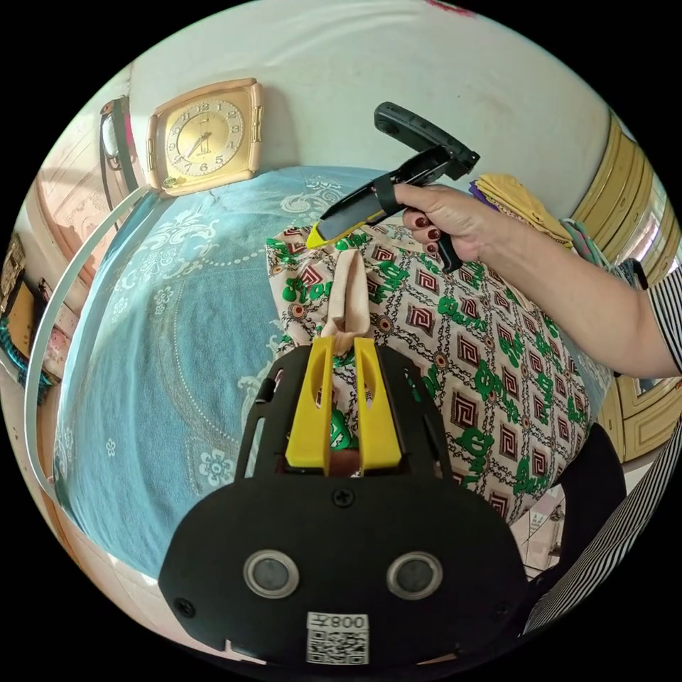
So how far away from us is the spot at pixel <472, 357> in this picture?

About 257 mm.

Depth of the spot at pixel <511, 344> from the viewer?

About 281 mm.

Let me know whether the spot at pixel <494, 451> is farther from the camera than 100 mm.

Yes.

Which is closer to the camera if you compare the spot at pixel <444, 285> and the spot at pixel <193, 487>?

The spot at pixel <193, 487>.

What distance separates the spot at pixel <461, 406> from the camera?

About 220 mm.

How far is the spot at pixel <342, 177> from where the picture was taken?

About 496 mm.

